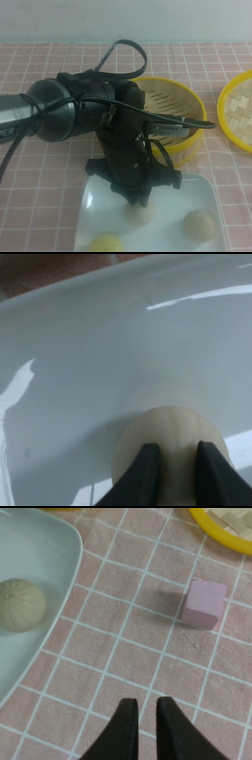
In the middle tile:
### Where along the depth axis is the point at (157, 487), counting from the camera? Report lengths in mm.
105 millimetres

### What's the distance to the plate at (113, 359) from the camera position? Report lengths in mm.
145 millimetres

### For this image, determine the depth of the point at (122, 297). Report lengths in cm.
13.7 centimetres

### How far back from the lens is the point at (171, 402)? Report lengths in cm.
15.2 centimetres

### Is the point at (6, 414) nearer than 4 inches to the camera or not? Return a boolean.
false

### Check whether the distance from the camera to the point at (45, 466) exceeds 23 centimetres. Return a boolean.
false

